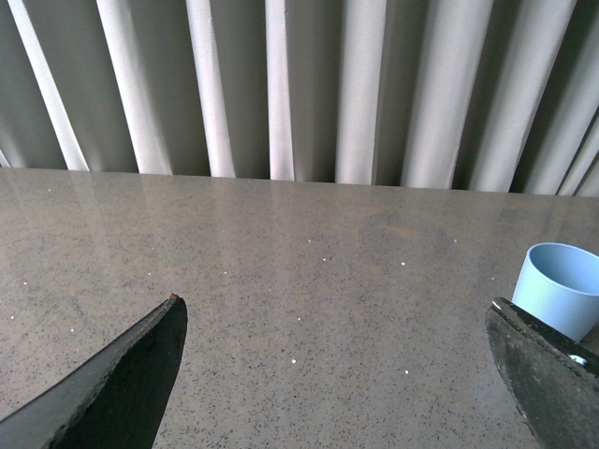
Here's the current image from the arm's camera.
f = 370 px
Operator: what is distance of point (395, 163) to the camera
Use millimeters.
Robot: 734 mm
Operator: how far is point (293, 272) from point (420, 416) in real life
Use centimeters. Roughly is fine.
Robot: 23 cm
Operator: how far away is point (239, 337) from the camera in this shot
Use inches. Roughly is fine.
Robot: 16 in
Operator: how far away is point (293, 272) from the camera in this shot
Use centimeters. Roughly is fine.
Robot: 50 cm
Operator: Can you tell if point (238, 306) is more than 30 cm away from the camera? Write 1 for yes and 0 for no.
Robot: 1
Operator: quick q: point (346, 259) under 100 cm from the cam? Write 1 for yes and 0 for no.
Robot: 1
